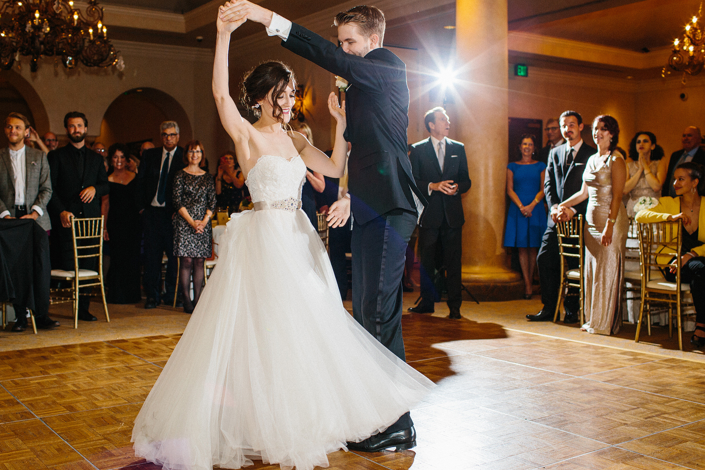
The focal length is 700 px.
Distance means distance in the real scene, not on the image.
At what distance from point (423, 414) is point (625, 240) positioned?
9.13 ft

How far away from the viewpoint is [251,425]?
2.45 m

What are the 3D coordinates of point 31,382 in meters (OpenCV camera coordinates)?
(-1.74, 0.80, 3.74)

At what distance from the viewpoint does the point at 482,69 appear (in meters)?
7.09

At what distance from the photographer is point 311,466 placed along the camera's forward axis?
94.5 inches

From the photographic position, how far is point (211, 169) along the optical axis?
39.7ft

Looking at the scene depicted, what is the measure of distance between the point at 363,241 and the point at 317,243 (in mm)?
203

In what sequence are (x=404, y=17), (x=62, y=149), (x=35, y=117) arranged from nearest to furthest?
(x=62, y=149) < (x=404, y=17) < (x=35, y=117)

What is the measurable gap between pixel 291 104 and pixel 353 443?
135cm

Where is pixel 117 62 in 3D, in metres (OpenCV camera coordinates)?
(-2.56, -1.88, 7.57)

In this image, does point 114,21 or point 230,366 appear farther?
point 114,21

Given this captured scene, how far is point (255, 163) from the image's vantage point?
2.74m

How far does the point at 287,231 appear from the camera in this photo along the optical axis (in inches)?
106

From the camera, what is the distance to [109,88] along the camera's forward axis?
10822mm

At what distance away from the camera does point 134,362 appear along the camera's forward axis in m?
4.27

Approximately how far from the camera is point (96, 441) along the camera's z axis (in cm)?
279

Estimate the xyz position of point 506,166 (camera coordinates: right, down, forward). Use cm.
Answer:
(158, -71, 729)

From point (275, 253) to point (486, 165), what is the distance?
494 cm

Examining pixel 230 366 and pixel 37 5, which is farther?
pixel 37 5

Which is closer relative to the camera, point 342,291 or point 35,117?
point 342,291

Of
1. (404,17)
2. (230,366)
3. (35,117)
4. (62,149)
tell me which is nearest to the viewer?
(230,366)

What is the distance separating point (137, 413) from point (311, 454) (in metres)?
1.16

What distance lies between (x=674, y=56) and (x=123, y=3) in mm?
7658
